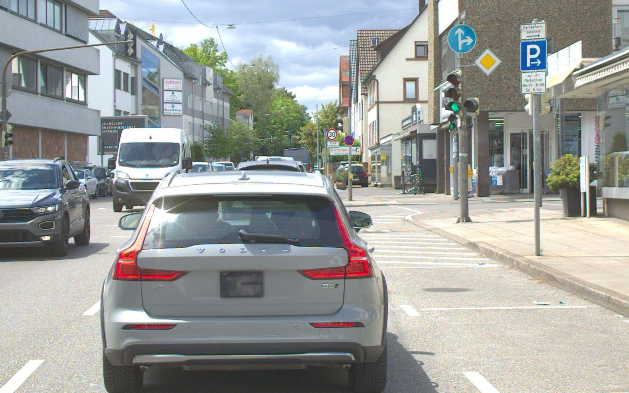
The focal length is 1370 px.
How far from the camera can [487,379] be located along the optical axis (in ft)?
32.0

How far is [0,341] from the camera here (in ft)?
38.9

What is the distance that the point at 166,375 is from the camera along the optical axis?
795 centimetres

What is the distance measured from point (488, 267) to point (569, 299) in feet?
13.0

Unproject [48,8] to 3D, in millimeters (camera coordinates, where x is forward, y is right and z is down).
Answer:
(70851, -13848, -9685)

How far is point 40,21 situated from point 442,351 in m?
58.4

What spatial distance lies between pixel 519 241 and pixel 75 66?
187ft

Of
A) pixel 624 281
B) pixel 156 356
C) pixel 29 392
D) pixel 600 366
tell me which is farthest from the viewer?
pixel 624 281

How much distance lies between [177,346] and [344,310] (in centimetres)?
100

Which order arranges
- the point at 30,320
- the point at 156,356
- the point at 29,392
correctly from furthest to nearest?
the point at 30,320
the point at 29,392
the point at 156,356

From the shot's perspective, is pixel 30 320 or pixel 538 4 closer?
pixel 30 320

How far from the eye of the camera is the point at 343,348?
7.98 m

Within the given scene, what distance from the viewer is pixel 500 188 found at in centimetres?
4645

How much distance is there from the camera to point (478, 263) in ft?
65.4

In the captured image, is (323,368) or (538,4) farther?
(538,4)

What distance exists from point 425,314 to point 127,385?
5643 mm

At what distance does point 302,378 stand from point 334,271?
2.43 feet

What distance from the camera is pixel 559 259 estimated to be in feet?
61.6

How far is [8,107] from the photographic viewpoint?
202 feet

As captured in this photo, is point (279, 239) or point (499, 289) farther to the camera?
point (499, 289)

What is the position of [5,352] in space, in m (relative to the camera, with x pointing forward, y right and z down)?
(11.06, -2.50, 1.26)

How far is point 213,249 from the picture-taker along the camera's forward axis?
8.51 m

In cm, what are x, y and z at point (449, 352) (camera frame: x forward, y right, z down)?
(1110, 109, 125)
